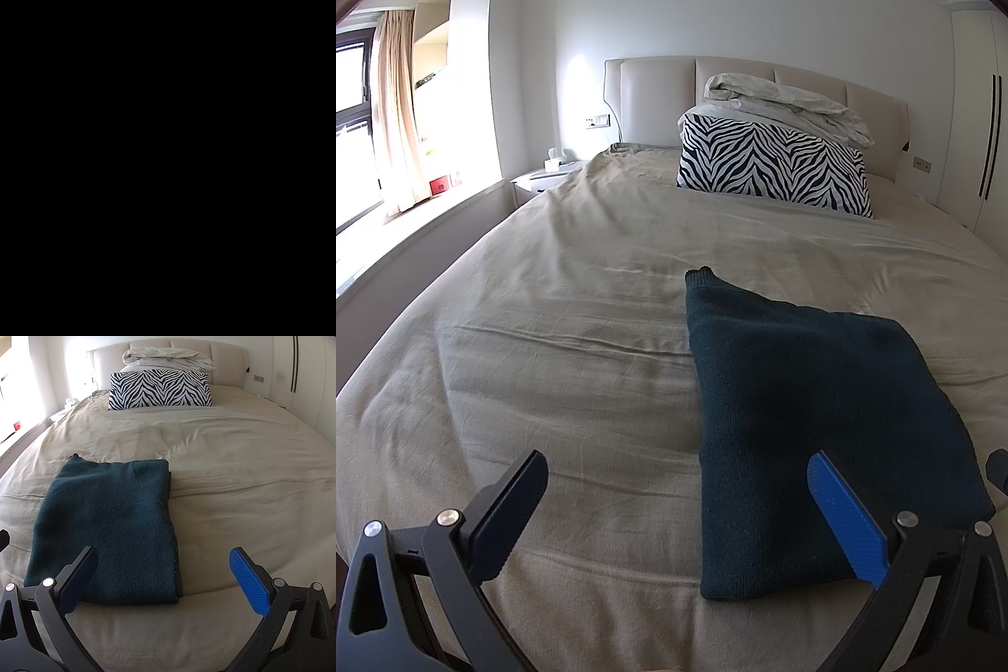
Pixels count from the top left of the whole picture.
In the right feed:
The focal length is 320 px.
[request] Can you tell if the zebra-print pillow at [773, 162] is closer to the camera than the dark teal knitted garment at [810, 413]? Yes or no?
[reply] no
[request] how far behind the beige bedspread at [571, 321], depth-wise, is the surface at [484, 123]? Use cm. Number only.
[reply] 106.0
[request] How far into the scene is the surface at [432, 302], counting from the camera? Use cm. Number only.
[reply] 38.5
[request] Of the surface at [559, 166] and the surface at [442, 203], which is a longer way from the camera?
[reply] surface at [559, 166]
[request] Please verify whether the lens is less than 200 centimeters from the surface at [685, 129]. Yes or no?
[reply] yes
[request] Seen from the camera, which is farther off, the surface at [675, 552] or the surface at [848, 372]?
[reply] surface at [848, 372]
[request] how far is it the dark teal knitted garment at [810, 413] to the surface at [442, 203]
Use cm. Number only.
[reply] 191.9
